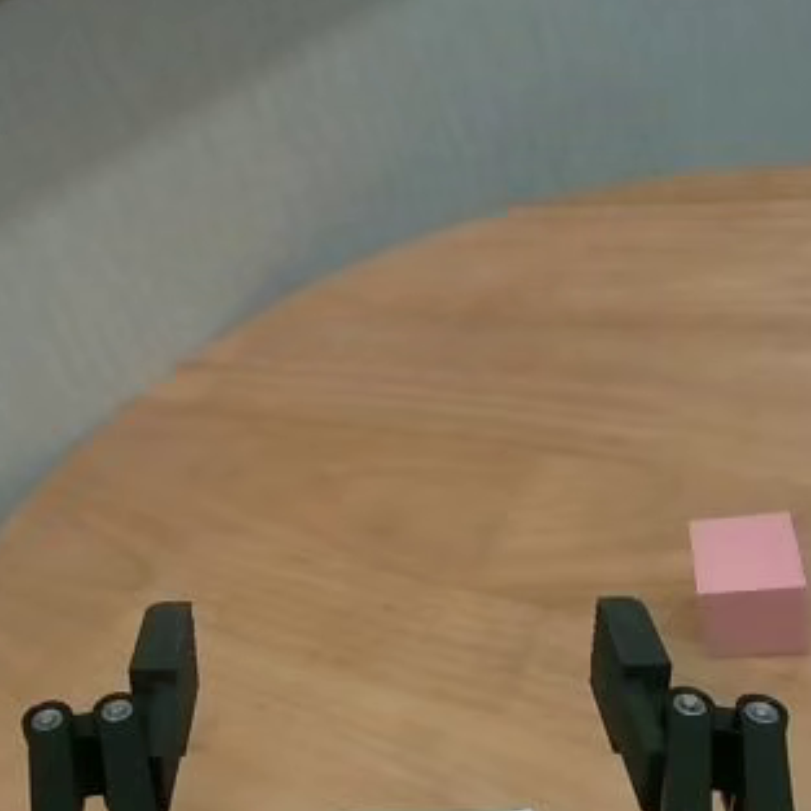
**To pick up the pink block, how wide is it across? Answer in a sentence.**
The width across the pink block works out to 2.9 cm.

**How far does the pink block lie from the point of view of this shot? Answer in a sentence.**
In this image, the depth of the pink block is roughly 30.0 cm.

